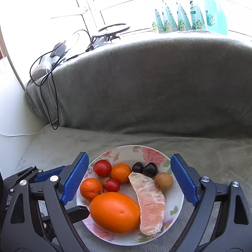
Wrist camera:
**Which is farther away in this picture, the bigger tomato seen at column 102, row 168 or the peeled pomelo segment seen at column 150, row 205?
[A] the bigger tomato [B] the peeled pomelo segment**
[A]

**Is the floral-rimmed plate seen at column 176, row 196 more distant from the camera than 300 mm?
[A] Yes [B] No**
[B]

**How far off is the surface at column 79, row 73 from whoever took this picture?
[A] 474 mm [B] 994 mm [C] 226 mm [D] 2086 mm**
[C]

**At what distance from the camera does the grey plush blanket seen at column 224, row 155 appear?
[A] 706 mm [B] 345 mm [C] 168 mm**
[C]

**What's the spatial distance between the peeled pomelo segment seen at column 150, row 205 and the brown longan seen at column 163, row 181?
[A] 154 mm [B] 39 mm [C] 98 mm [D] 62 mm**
[B]

